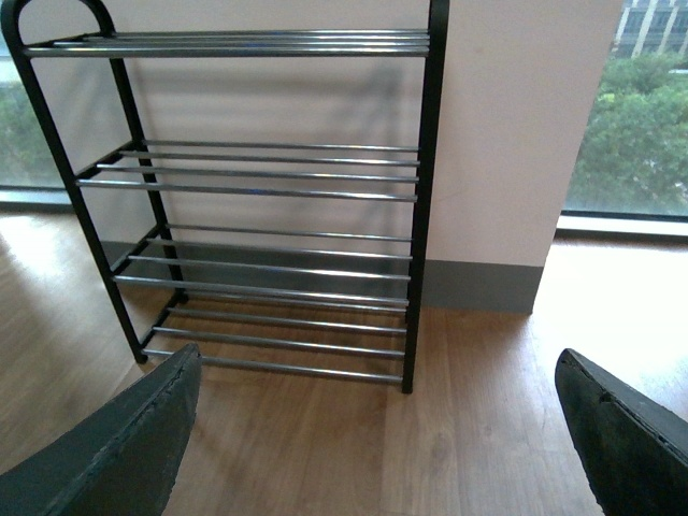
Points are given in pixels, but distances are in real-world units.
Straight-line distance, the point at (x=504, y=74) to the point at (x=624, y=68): 0.508 meters.
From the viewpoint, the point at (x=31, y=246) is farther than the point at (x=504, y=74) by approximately 0.521 meters.
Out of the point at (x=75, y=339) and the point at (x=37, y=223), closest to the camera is the point at (x=75, y=339).
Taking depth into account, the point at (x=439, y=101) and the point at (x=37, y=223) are 1.256 meters apart.
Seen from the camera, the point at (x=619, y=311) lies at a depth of 0.883 meters.
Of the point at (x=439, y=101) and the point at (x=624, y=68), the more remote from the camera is the point at (x=624, y=68).
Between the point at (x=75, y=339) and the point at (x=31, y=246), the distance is 0.461 meters.
